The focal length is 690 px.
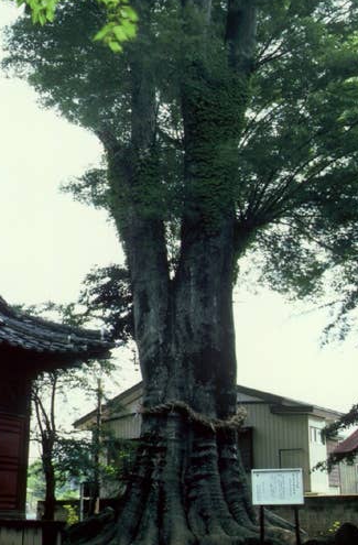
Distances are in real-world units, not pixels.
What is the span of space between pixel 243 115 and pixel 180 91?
4.62 ft

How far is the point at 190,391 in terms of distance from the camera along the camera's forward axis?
13.0m

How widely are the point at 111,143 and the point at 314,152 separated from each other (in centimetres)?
445

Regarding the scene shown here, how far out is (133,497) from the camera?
12297mm

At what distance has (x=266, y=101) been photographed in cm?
1535

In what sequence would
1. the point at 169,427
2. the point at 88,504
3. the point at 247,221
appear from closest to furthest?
the point at 169,427 → the point at 247,221 → the point at 88,504

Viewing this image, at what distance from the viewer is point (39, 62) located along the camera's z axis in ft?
49.7

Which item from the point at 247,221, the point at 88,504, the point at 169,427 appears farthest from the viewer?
the point at 88,504

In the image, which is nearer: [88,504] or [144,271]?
[144,271]

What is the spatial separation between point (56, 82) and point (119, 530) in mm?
8914

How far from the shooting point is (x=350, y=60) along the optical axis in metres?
13.5

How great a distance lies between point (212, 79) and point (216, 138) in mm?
1236

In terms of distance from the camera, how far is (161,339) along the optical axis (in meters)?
13.6

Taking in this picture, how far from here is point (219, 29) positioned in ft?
51.3

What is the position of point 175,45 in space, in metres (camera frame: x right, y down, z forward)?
(-0.06, -4.22, 12.93)

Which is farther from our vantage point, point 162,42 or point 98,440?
point 98,440

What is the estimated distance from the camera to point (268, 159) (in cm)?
1323

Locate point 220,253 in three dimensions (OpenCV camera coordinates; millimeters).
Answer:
(854, -381, 14044)

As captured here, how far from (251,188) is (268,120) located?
1559 mm

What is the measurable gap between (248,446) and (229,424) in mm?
13557

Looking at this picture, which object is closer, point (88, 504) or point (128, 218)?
point (128, 218)

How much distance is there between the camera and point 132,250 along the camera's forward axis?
14670 millimetres

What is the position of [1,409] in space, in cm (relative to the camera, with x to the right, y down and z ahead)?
(-288, 222, 1115)
